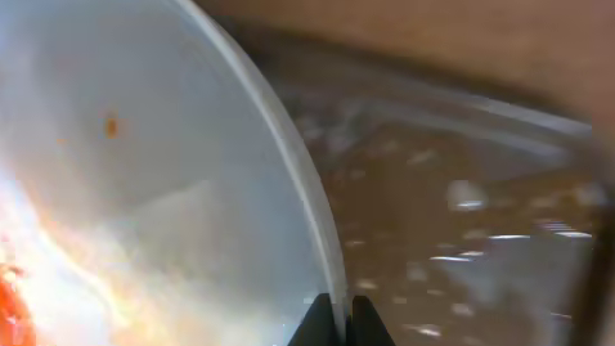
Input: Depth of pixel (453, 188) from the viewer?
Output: 20.4 centimeters or so.
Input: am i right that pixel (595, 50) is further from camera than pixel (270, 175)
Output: yep
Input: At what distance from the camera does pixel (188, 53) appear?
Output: Roughly 10.6 centimeters from the viewpoint.
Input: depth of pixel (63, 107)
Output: 13.4 centimeters.
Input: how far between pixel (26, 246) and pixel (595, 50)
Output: ~26.7 centimeters
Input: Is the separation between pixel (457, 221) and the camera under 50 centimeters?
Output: yep
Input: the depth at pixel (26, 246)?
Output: It's 16.0 centimeters away.
